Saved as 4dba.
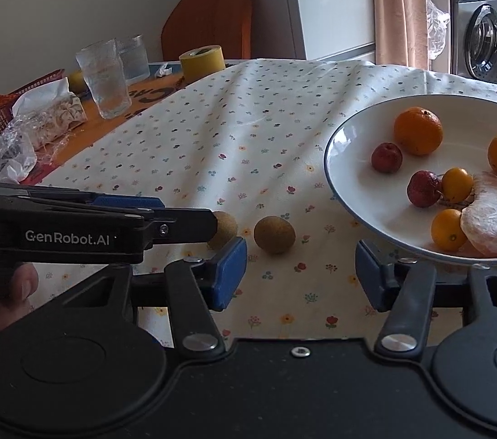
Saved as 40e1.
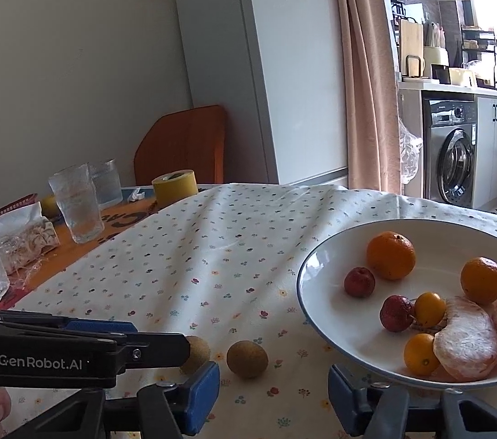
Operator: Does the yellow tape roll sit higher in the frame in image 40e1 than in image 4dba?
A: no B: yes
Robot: A
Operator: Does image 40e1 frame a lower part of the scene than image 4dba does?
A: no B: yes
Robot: A
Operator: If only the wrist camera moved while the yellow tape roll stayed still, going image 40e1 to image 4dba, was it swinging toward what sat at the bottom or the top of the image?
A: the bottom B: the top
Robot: A
